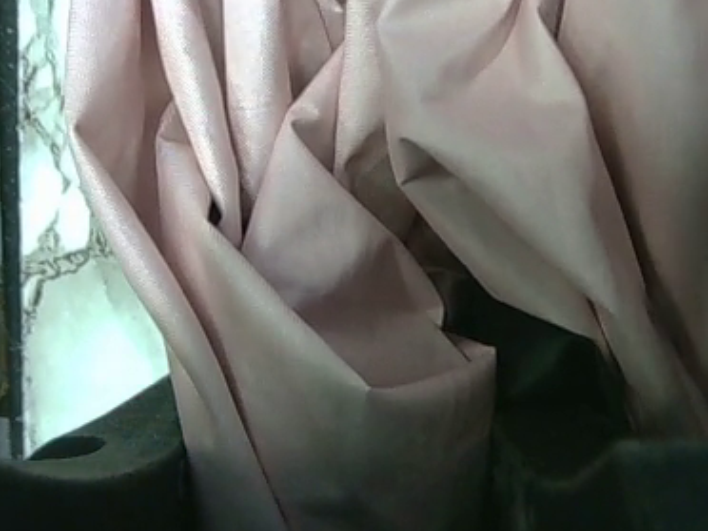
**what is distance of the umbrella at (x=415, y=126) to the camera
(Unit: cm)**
9.7

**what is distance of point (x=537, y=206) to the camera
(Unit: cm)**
9.6

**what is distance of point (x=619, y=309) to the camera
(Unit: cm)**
9.3

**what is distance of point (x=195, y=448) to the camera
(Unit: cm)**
7.9

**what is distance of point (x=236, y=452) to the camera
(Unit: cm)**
7.7

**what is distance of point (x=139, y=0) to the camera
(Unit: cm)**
10.2

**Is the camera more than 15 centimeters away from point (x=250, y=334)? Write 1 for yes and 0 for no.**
0

